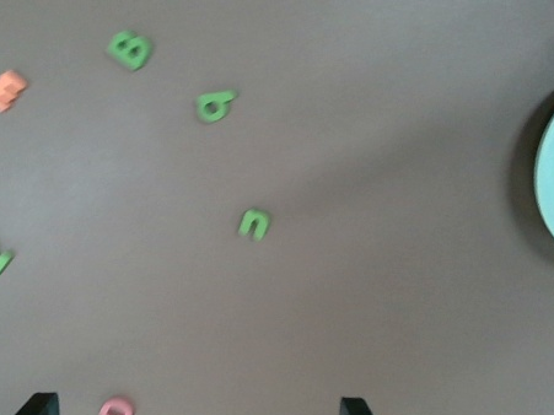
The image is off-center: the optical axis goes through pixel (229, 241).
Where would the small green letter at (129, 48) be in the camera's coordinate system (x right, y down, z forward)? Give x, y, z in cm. (-8.7, -16.7, 41.2)
